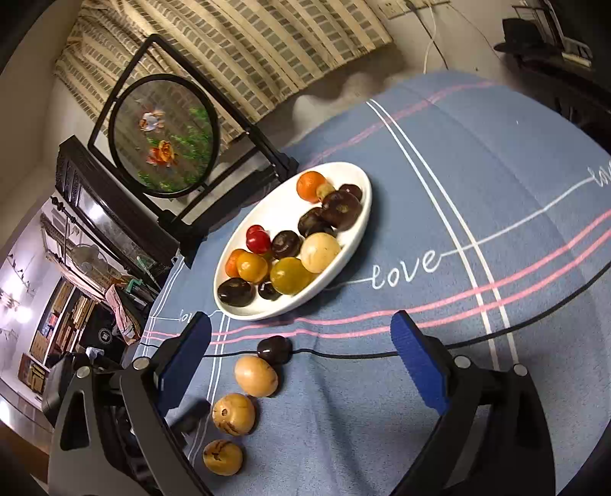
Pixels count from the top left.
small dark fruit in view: Yes.
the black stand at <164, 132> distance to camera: 390 mm.
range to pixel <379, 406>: 128 mm.
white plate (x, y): <359, 229>
